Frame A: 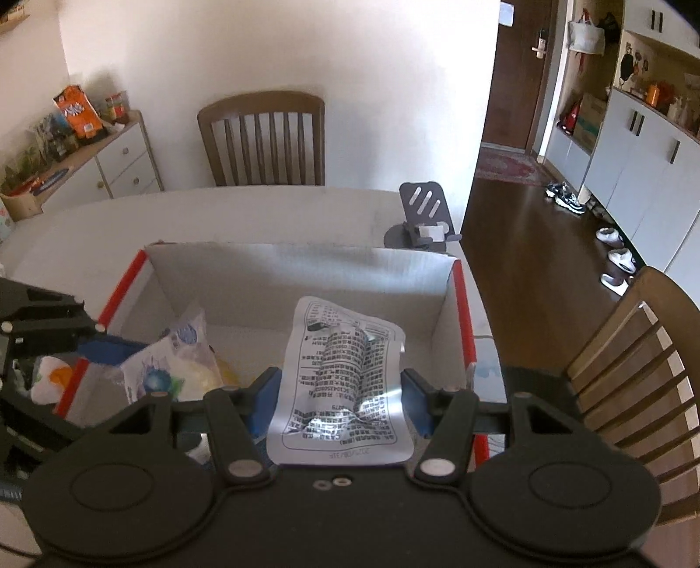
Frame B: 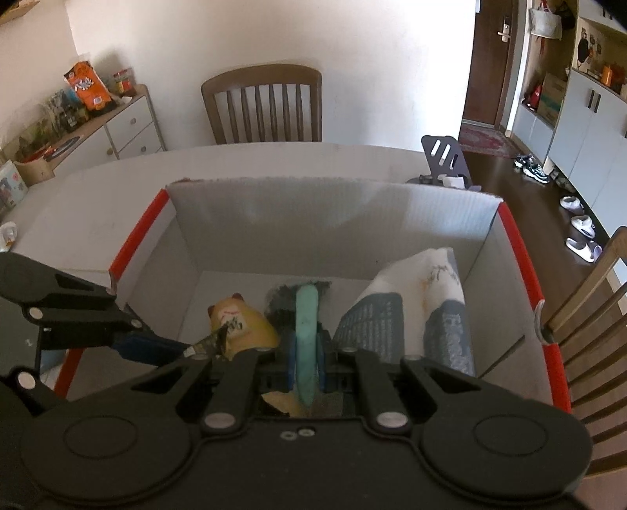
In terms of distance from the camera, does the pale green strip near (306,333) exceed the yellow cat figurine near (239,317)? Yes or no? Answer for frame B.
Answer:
No.
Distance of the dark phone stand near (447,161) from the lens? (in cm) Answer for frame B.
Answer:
30.4 cm.
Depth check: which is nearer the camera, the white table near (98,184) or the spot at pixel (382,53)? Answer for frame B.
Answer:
The white table near (98,184).
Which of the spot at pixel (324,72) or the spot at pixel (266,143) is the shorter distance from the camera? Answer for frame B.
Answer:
The spot at pixel (266,143).
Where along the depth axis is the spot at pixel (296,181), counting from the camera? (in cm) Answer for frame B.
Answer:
20.7 cm.
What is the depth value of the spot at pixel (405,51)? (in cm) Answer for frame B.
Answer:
77.6 cm.
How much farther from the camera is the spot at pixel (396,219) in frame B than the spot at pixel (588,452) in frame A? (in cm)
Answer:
16.9 cm.
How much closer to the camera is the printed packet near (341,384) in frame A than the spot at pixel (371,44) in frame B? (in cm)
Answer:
63.6 cm.
